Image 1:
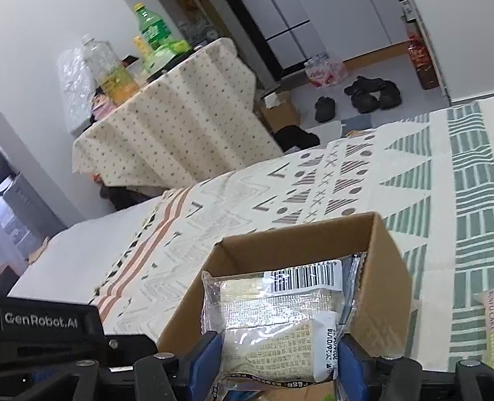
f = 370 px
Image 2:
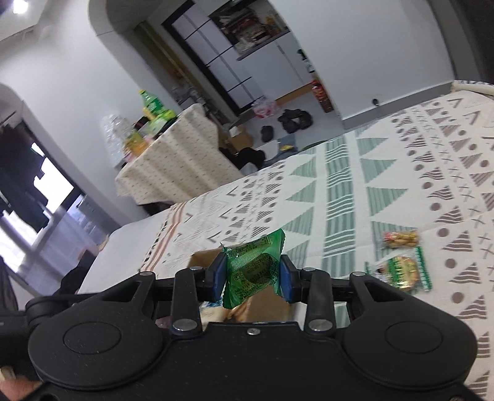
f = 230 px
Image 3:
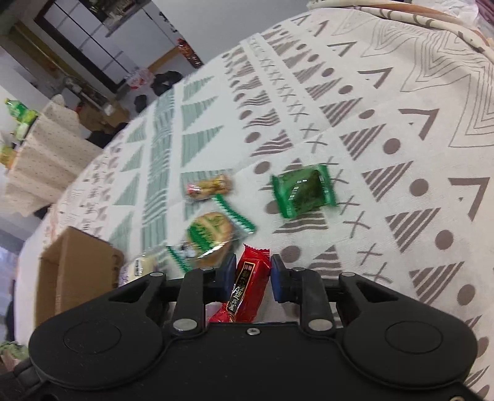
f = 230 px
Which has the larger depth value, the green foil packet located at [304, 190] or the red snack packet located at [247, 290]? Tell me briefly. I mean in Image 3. Looks like the green foil packet.
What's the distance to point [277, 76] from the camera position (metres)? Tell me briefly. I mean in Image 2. 2.38 meters or so.
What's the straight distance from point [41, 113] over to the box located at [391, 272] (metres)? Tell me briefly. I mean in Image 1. About 1.84 meters, straight-line.
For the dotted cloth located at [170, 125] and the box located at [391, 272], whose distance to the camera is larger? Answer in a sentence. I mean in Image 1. I'd go with the dotted cloth.
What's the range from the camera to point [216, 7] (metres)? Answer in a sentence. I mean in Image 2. I'd say 1.93 meters.
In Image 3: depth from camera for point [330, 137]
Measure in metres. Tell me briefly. 0.21 meters.
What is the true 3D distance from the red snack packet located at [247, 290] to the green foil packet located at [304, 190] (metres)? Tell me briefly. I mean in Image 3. Straight line: 0.09 meters.
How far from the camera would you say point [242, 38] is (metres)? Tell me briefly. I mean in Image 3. Depth: 1.15 meters.
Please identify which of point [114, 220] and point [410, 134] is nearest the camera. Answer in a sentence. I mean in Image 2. Point [410, 134] is nearer.
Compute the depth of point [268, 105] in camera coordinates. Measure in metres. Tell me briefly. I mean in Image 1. Close to 2.23 meters.
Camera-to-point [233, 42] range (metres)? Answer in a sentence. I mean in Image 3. That's 1.17 meters.
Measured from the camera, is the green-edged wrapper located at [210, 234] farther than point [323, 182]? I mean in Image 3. Yes.
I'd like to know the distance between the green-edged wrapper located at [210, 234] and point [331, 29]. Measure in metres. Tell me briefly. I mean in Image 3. About 0.35 meters.
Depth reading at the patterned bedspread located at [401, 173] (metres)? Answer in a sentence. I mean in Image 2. The depth is 0.34 meters.
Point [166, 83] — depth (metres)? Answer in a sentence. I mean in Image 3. The camera is 1.60 meters from point [166, 83].
